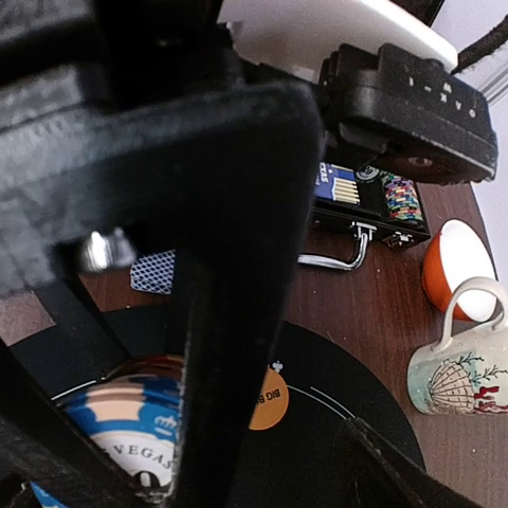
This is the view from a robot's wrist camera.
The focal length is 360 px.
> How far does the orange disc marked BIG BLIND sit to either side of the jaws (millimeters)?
right 47 millimeters
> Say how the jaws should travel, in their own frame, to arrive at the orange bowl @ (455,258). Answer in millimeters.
right 282 millimeters, down 57 millimeters, forward 252 millimeters
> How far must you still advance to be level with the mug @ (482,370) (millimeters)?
about 102 millimeters
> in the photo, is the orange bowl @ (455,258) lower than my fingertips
no
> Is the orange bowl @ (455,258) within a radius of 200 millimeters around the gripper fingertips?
no
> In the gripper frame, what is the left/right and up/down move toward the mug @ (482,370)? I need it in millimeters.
right 219 millimeters, down 89 millimeters
